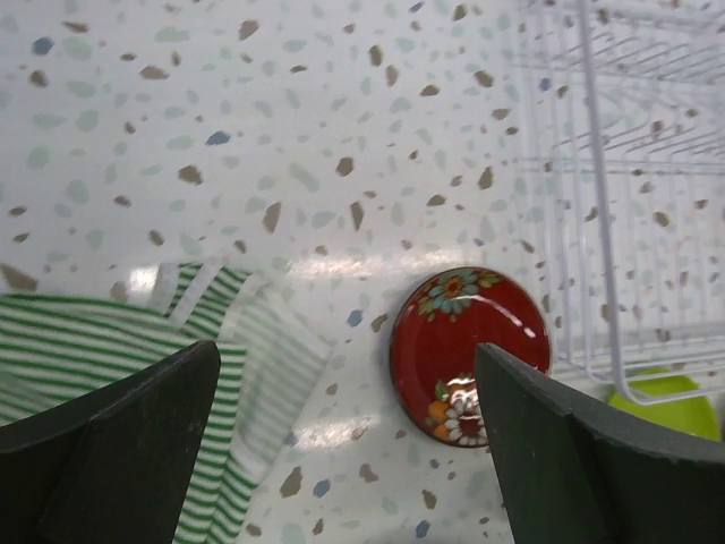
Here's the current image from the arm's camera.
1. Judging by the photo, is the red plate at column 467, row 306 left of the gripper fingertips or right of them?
right
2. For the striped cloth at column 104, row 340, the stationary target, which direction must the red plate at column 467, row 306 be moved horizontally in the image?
left
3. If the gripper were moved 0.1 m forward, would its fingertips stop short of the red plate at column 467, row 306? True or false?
true
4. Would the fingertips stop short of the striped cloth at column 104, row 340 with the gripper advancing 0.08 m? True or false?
true
